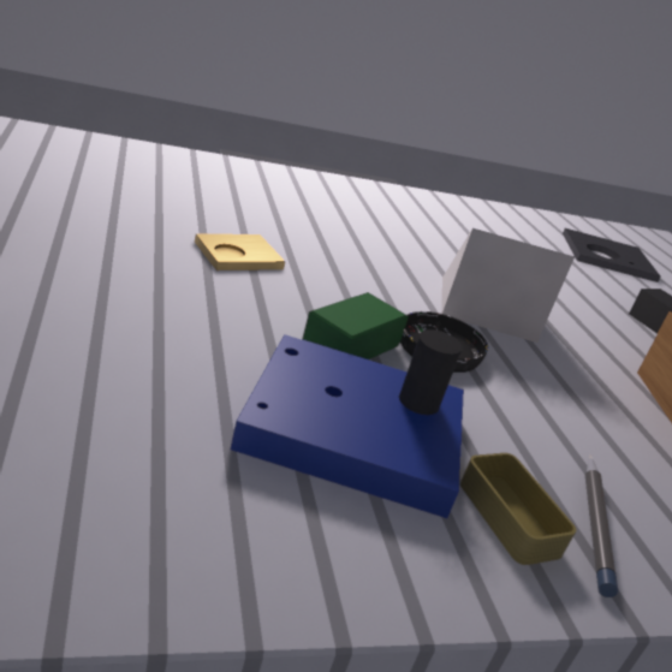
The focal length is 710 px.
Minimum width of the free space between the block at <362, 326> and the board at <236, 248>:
3.7 inches
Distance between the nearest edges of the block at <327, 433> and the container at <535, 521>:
0.2 inches
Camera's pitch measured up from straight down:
61°
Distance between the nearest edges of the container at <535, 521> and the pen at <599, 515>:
0.6 inches
